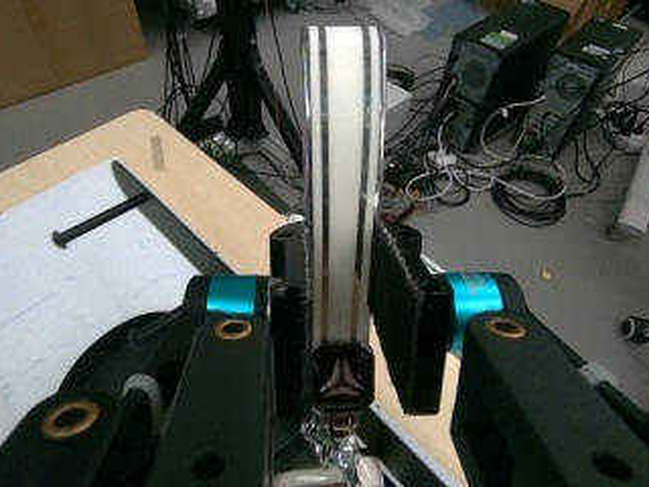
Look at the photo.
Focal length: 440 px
**Question:** quick q: the point at (x=457, y=41) farther from cam than the small black buckle near (x=339, y=376)?
**Answer:** yes

**Question:** How far are the point at (x=39, y=33) and the point at (x=228, y=289) from each other?
**Answer:** 1.85 metres

**Question:** What is the distance between the camera and the point at (x=428, y=149)?
**Answer:** 1.46 metres

**Question:** What distance is the point at (x=39, y=33) from the camera at?
**Answer:** 1.46 metres

**Question:** What's the distance from my viewpoint to the point at (x=228, y=289)?
**Answer:** 0.08 metres

**Question:** the depth at the point at (x=120, y=59)?
**Answer:** 1.70 metres

**Question:** Could you work out the distance between the point at (x=637, y=136) and the small black buckle near (x=339, y=376)?
**Answer:** 1.82 metres

